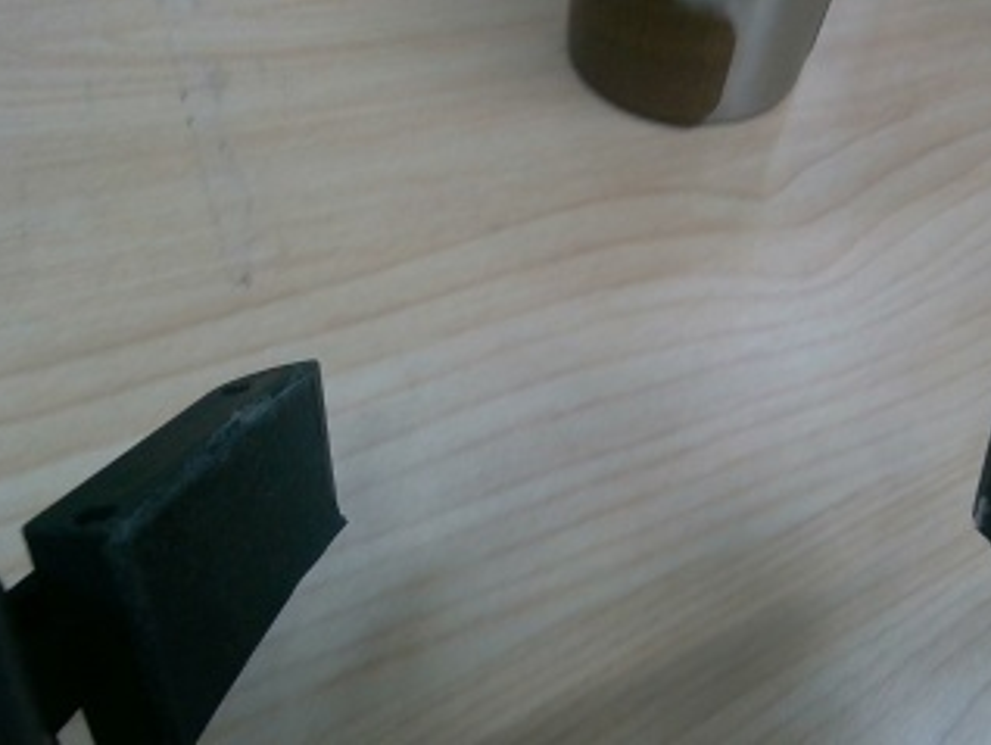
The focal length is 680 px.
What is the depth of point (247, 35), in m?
0.184
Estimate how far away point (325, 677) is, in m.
0.108
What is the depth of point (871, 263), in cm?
16.2
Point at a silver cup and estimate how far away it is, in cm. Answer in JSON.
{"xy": [696, 48], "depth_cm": 15.8}
